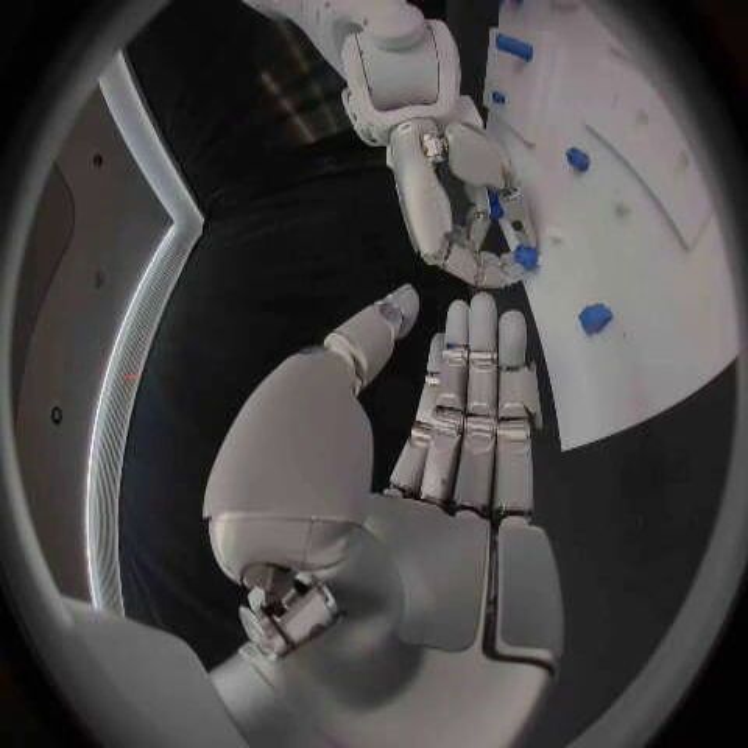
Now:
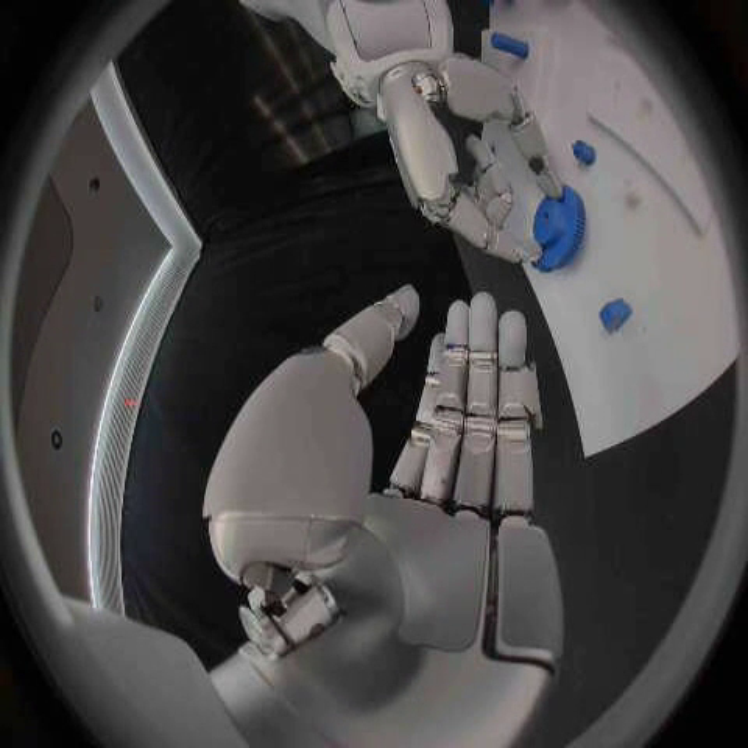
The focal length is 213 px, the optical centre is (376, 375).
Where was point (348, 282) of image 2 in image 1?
[349, 265]
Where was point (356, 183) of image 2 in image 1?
[361, 165]
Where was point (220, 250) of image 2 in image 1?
[222, 226]
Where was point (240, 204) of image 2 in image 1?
[244, 181]
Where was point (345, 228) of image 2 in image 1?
[348, 210]
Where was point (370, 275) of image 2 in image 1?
[371, 258]
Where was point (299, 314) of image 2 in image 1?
[300, 293]
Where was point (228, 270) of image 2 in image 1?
[229, 247]
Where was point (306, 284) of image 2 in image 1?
[307, 264]
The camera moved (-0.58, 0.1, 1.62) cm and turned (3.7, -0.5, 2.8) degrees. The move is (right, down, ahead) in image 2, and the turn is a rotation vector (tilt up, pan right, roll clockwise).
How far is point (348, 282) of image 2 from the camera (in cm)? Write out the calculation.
In image 1: (349, 265)
Lens distortion: too large to triangulate
Depth by eye ≈ 86.2 cm
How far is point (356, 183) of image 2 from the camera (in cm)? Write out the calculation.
In image 1: (361, 165)
Lens distortion: too large to triangulate
Depth by eye ≈ 115.7 cm
